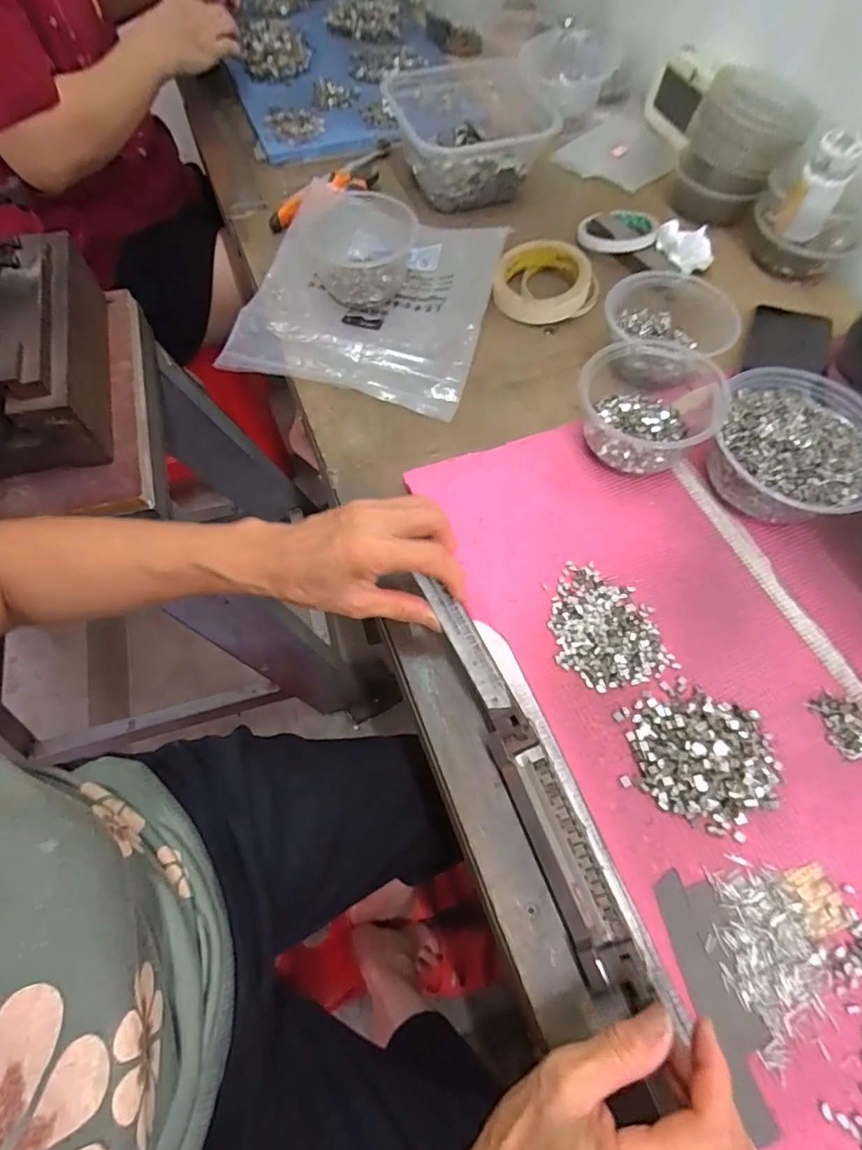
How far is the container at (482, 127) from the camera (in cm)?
64.6
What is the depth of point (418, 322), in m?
0.529
